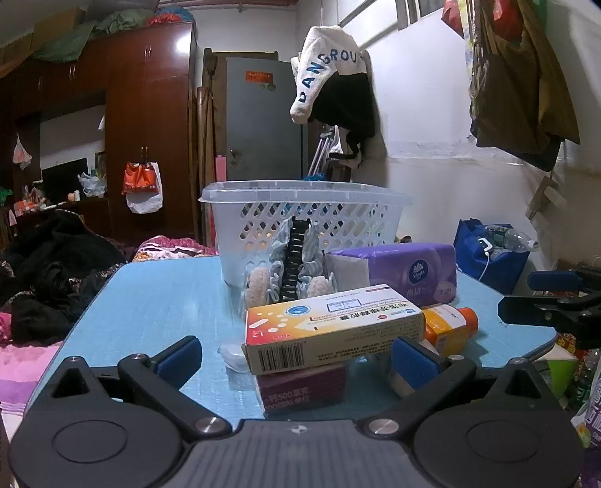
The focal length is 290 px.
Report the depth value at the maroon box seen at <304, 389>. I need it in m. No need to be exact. About 0.17 metres.
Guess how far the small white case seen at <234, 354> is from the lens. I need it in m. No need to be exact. About 0.22 metres.
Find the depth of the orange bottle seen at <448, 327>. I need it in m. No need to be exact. About 0.23 metres.
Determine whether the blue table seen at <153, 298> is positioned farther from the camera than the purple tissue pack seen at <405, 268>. Yep.
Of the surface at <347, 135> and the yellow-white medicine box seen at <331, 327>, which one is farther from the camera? The surface at <347, 135>.
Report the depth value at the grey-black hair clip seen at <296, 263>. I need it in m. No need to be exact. About 0.28 metres.
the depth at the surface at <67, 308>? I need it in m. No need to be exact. About 0.76 metres.
